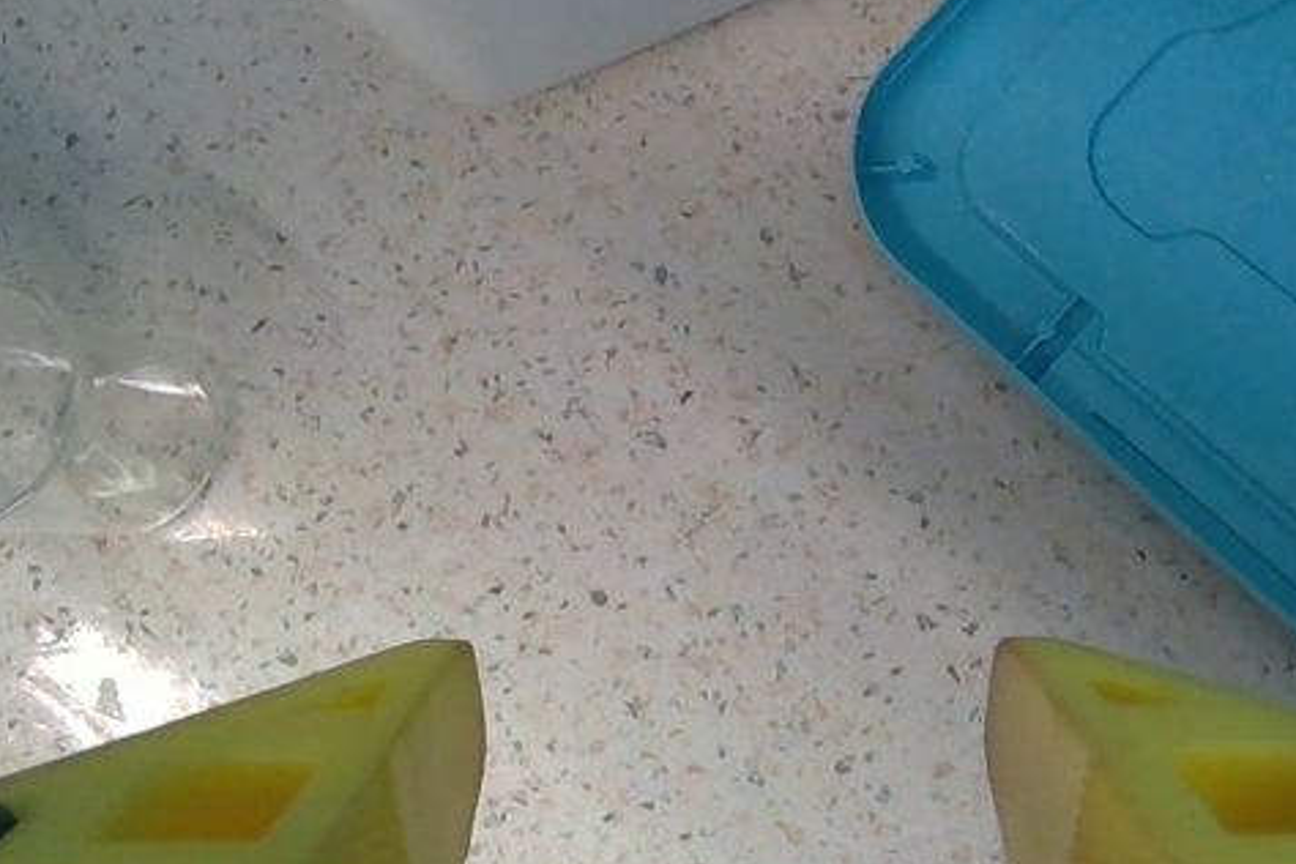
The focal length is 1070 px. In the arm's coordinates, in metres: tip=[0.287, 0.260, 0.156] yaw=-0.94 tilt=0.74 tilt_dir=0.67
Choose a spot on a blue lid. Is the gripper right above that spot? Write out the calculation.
Blue lid: pixel (1234, 149)
Spot straight below the gripper: (756, 641)
Offset right in the image ~ 0.113 m
Offset up in the image ~ 0.108 m
Image right, in the arm's axes = (cos(yaw), sin(yaw)) = (cos(-0.94), sin(-0.94)) = (0.590, -0.808)
Image up, in the arm's axes = (-sin(yaw), cos(yaw)) = (0.808, 0.590)
Move = offset right * image right + offset up * image up = 0.113 * (0.590, -0.808) + 0.108 * (0.808, 0.590) = (0.154, -0.028) m
New position = tip + move = (0.287, 0.260) + (0.154, -0.028) = (0.441, 0.232) m
Length of the move = sqrt(0.154**2 + (-0.028)**2) = 0.157 m
Lined up (within 0.02 m)? 0.157 >= 0.02, so no
